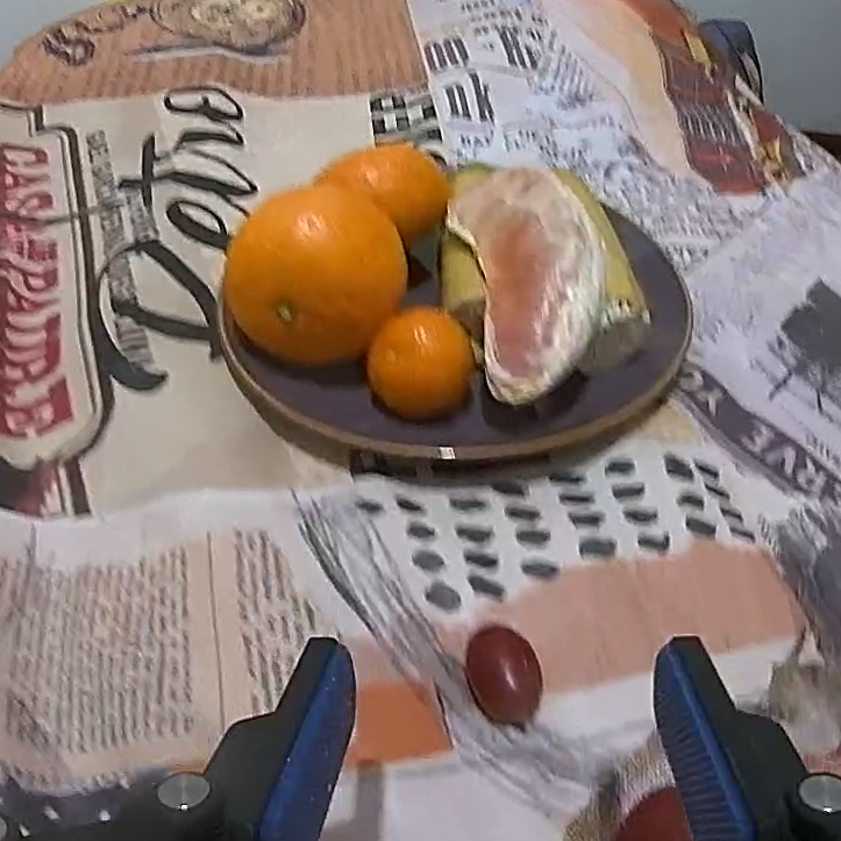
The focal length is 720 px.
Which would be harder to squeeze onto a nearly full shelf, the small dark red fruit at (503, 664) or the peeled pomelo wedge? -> The peeled pomelo wedge.
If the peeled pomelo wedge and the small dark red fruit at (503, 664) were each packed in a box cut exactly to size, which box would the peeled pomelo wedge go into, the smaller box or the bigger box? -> The bigger box.
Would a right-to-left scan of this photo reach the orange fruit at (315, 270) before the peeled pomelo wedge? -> No.
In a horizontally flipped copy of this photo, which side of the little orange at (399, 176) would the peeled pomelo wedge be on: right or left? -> Left.
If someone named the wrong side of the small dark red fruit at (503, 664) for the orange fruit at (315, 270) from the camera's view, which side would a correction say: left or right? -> Left.
